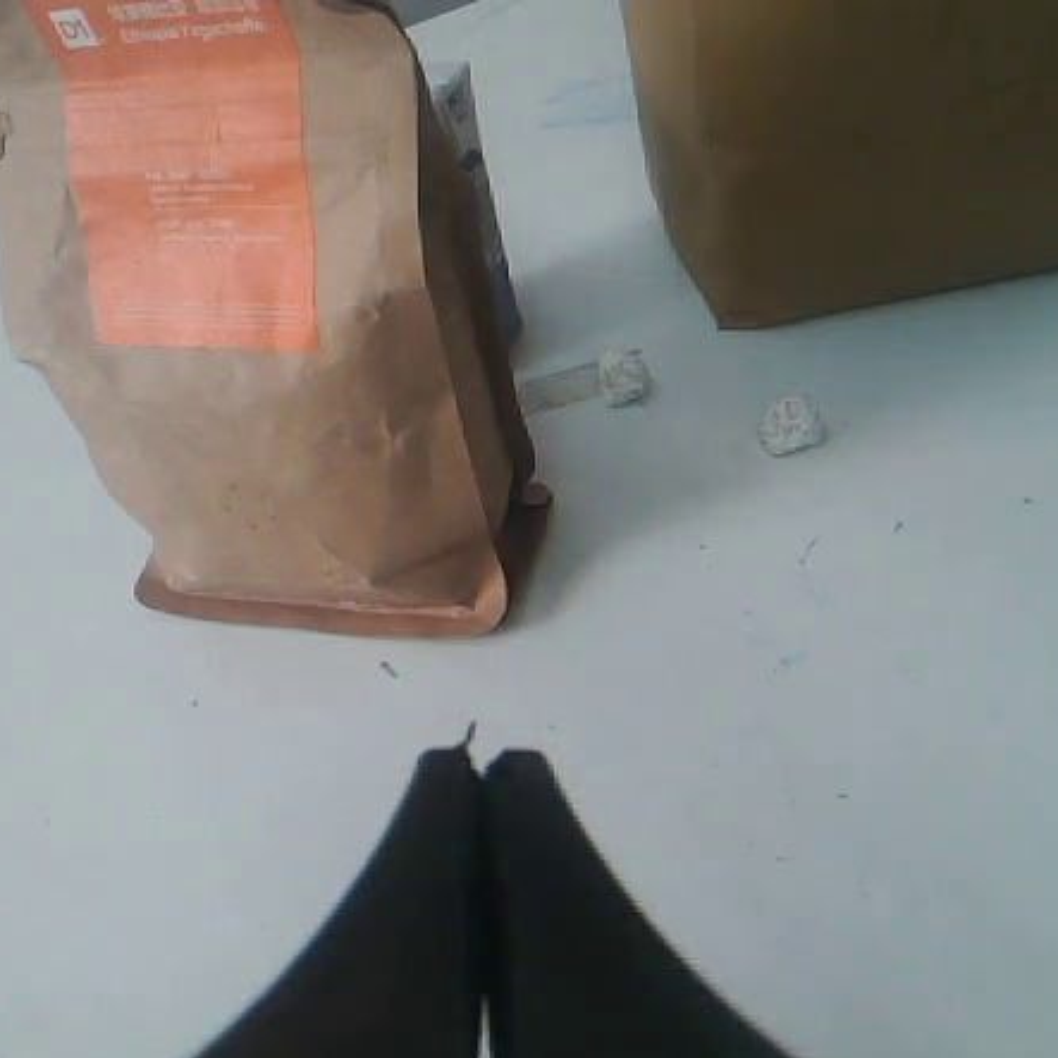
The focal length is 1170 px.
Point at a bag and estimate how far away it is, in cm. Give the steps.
Position in the image: (244, 285)
Edges: (40, 367), (478, 249)
Span in the image = √((478 - 40)² + (367 - 249)²) = 454 px
Physical span ≈ 10.5 cm
Distance = focal length · physical span / span in the image = 1170 · 10.5 / 454 = 27.1 cm
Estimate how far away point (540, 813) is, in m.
0.10
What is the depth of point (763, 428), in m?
0.37
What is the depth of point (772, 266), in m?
0.40
